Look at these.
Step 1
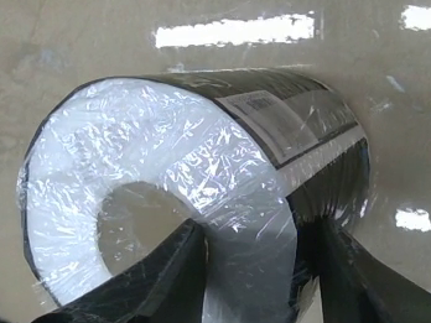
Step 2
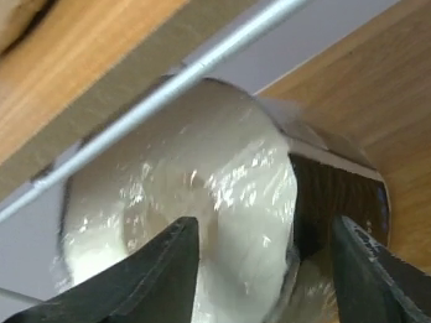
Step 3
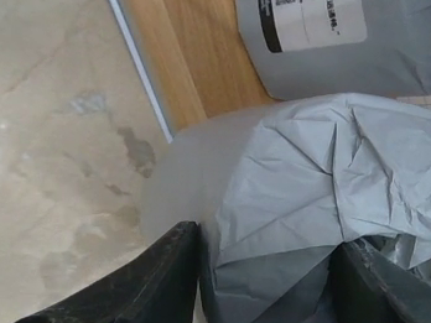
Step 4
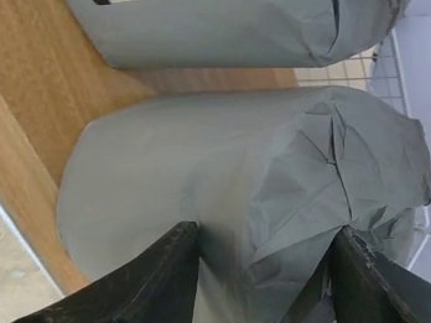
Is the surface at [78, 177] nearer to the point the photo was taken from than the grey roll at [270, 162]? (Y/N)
N
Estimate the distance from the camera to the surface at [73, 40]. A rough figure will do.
Maybe 0.21 m.
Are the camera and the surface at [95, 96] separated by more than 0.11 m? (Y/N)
Y
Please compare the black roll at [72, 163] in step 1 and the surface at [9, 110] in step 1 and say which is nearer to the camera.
The black roll at [72, 163] in step 1, by the look of it.
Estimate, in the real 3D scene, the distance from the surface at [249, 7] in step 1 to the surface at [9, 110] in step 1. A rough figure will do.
They're about 0.17 m apart.
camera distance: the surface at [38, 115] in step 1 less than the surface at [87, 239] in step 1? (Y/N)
N
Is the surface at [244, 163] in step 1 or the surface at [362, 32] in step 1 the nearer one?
The surface at [244, 163] in step 1 is closer to the camera.
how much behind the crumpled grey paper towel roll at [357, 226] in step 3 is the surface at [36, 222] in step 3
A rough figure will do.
It's 0.11 m farther away.
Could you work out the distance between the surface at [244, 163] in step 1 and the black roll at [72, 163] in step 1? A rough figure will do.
They're about 0.06 m apart.
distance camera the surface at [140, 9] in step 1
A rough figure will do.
I'd estimate 0.26 m.
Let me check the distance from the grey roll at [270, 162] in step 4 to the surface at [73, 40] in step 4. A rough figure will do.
~0.12 m
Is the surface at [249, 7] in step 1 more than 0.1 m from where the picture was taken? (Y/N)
Y
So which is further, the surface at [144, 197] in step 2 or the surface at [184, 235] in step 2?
The surface at [144, 197] in step 2 is the more distant one.
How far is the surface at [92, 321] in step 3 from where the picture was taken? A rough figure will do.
About 0.08 m.
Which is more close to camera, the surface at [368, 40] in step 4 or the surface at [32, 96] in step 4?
The surface at [368, 40] in step 4 is in front.
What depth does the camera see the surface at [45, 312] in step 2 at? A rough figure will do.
Roughly 0.08 m from the viewpoint.
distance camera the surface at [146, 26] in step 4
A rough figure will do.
Maybe 0.18 m.
